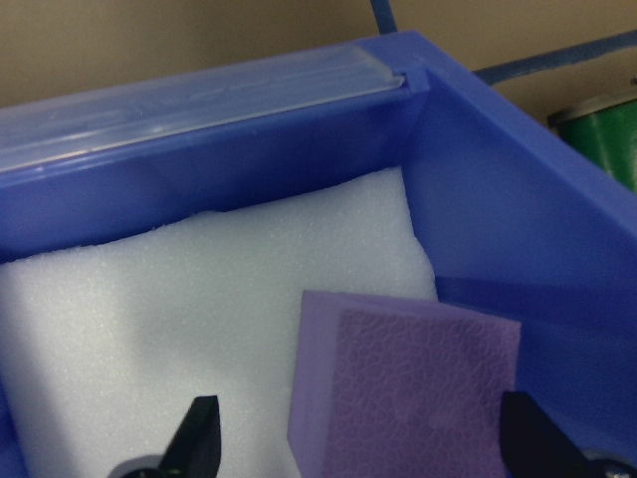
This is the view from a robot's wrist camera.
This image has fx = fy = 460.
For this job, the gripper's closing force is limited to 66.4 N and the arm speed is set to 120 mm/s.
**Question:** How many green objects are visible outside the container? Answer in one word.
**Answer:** One

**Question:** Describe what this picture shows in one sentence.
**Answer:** A gripper's dark fingertips are on either side of a purple block in a blue bin lined with a white foam-like sheet, with part of a green object outside the bin.

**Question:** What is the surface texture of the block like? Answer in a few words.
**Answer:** Foam-like, with a fine cell pattern

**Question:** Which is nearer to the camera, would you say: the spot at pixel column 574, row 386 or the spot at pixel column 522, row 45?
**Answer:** spot at pixel column 574, row 386

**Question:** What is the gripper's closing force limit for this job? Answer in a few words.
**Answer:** 66.4 N

